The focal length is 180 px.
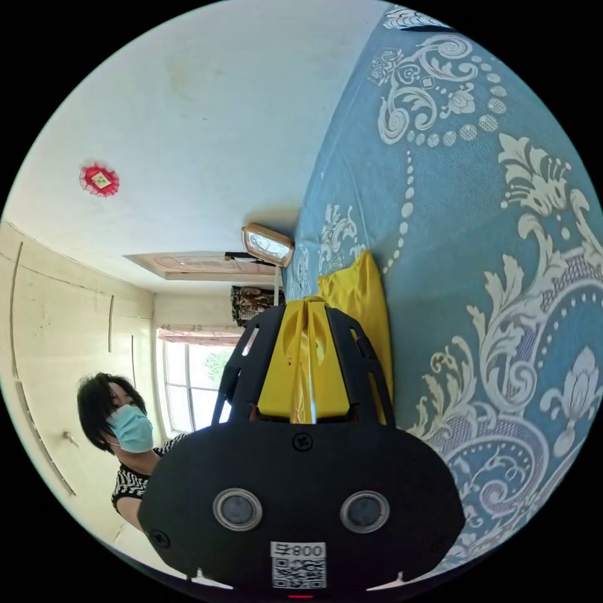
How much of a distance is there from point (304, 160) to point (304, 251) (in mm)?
404

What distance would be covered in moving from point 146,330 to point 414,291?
4391 millimetres

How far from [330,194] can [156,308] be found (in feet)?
13.93

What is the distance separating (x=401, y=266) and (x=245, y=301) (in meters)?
2.68

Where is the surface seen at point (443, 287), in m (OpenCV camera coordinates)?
(0.129, -0.017, 0.131)

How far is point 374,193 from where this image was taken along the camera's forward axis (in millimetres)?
242

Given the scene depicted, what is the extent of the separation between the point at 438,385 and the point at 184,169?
103.4 centimetres

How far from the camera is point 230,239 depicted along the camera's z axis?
1.25 m

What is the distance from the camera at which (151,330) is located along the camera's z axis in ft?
9.84

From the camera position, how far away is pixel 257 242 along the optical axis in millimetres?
1219

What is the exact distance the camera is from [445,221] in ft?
0.40

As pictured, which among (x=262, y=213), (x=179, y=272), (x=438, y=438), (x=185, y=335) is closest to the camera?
(x=438, y=438)

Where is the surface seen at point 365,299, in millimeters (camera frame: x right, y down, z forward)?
(89, -11, 244)

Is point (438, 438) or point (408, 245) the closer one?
point (438, 438)

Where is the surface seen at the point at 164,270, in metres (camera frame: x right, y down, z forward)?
(-2.092, -0.550, 2.141)

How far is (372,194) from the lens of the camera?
0.25m

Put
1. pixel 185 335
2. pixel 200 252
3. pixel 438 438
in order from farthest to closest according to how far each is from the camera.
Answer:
pixel 185 335
pixel 200 252
pixel 438 438

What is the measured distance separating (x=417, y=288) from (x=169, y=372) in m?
4.71

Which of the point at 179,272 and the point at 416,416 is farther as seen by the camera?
the point at 179,272

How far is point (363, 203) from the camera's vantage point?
10.95 inches

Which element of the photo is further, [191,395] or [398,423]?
[191,395]

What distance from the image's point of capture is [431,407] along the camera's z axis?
129 millimetres

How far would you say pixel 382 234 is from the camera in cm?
23.3
